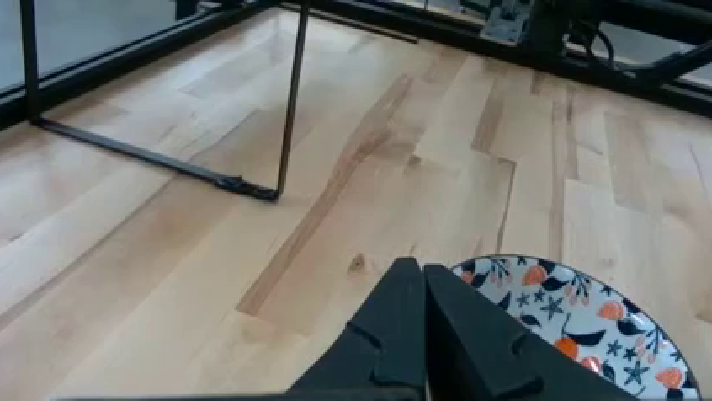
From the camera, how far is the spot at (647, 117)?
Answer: ~64.4 cm.
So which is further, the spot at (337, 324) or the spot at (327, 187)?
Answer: The spot at (327, 187).
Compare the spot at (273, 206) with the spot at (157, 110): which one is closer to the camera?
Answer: The spot at (273, 206).
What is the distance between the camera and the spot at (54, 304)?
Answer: ~29.4 cm.
